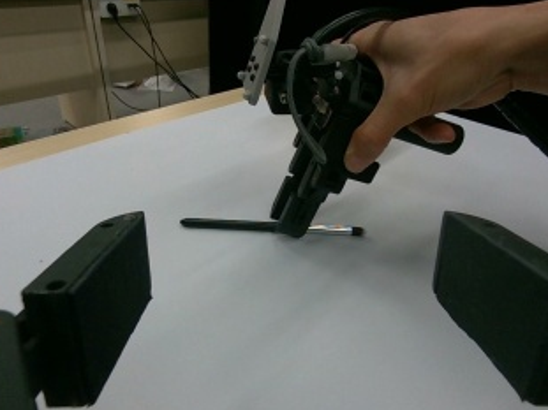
Q: From where this photo was taken, how far away is the slim black brush at (242, 226), in inches?
A: approx. 12.6 inches
Q: Identify whichever of point (203, 215) and point (161, 315) lies farther from the camera.
A: point (203, 215)
Q: Which one's further back, point (131, 189) or point (189, 78)?
A: point (189, 78)
Q: What's the camera-distance offset of point (363, 217) beyond point (520, 41), in inches?
A: approx. 5.1 inches
